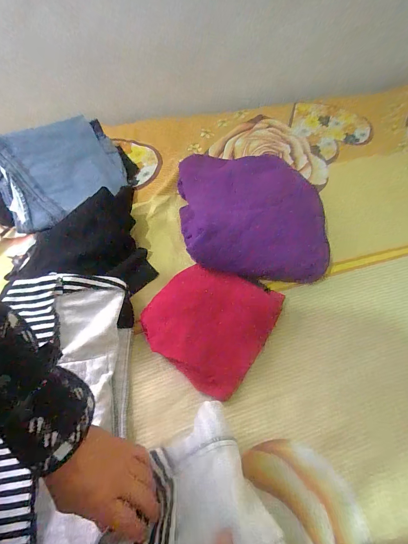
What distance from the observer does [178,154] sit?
741 millimetres

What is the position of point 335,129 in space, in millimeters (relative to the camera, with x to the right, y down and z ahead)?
(351, -381, 777)

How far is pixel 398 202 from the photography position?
0.74 metres

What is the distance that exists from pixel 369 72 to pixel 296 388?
1.12m

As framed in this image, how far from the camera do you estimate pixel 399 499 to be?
0.37 meters

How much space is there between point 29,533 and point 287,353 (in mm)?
402

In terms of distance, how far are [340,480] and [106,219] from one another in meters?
0.54

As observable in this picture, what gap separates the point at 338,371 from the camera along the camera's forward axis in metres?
0.47

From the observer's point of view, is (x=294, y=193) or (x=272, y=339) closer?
(x=272, y=339)

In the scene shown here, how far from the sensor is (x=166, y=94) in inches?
32.64

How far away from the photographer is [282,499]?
1.193ft

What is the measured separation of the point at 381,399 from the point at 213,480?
0.29m

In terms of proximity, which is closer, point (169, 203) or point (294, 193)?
point (294, 193)

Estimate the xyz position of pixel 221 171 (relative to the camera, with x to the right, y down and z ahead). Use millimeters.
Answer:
(39, -226, 653)

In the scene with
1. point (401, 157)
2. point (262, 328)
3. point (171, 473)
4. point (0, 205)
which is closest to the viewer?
point (171, 473)

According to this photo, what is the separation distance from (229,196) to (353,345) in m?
0.36

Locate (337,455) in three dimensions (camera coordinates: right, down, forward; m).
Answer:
(0.182, 0.249, 0.395)

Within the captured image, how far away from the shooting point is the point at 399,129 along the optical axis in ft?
2.60

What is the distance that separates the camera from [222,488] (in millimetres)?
289

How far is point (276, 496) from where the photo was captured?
0.37 m

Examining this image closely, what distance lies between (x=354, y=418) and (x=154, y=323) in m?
0.33

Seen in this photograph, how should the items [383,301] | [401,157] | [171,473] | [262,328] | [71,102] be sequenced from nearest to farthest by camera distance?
1. [171,473]
2. [262,328]
3. [383,301]
4. [401,157]
5. [71,102]

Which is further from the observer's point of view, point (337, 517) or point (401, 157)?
point (401, 157)
